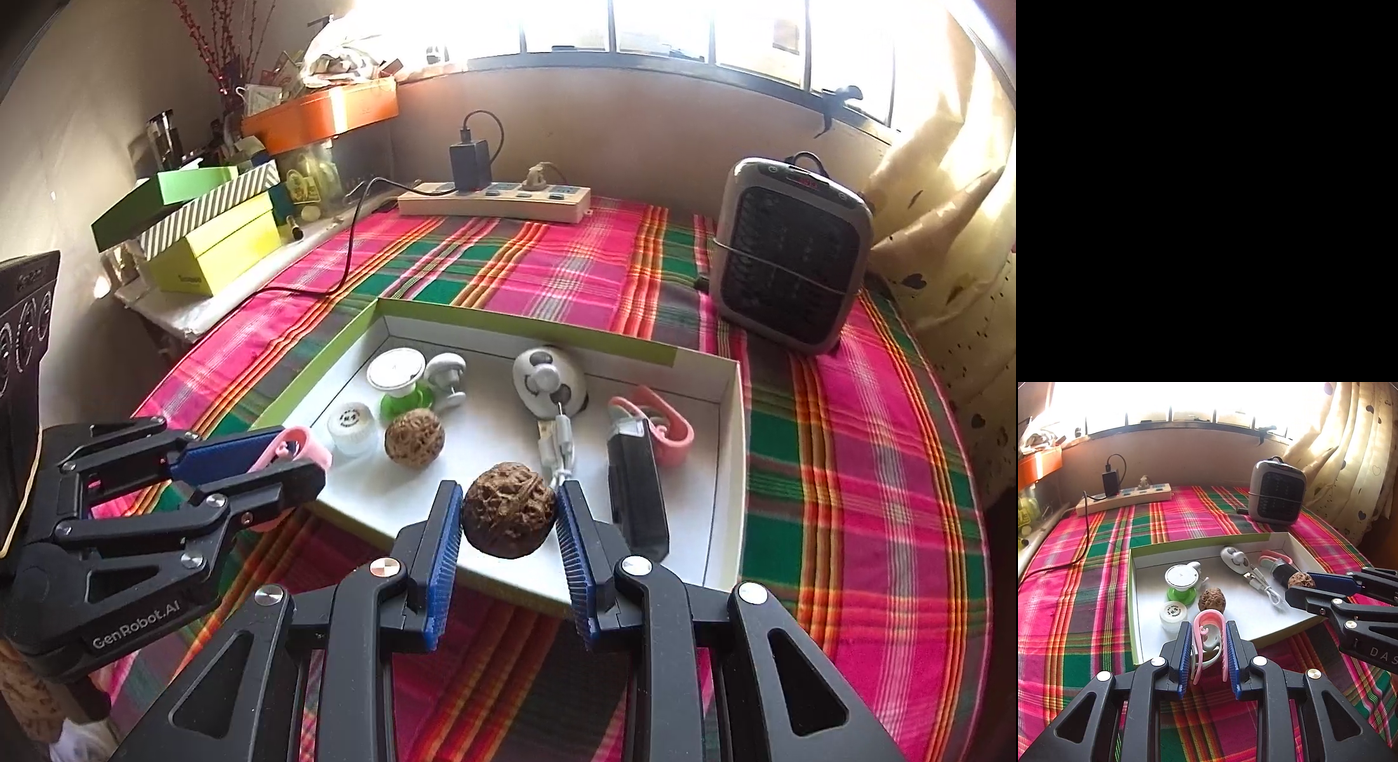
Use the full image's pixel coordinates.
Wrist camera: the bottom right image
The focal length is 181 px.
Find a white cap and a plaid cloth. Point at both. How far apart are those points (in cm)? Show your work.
White cap: at (1173, 614), depth ~ 16.4 cm
Plaid cloth: at (1062, 616), depth ~ 16.7 cm
Offset in the image plane ~ 14.9 cm
Depth offset = 16.7 - 16.4 = 0.3 cm
Straight-line distance = sqrt(offset in the image plane**2 + depth offset**2) = sqrt(14.9**2 + 0.3**2) = 14.9 cm
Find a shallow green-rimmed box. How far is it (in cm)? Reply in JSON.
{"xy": [1195, 544], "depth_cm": 23.1}
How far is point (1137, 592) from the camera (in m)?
0.202
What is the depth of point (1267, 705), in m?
0.051
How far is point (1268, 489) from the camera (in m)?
0.300
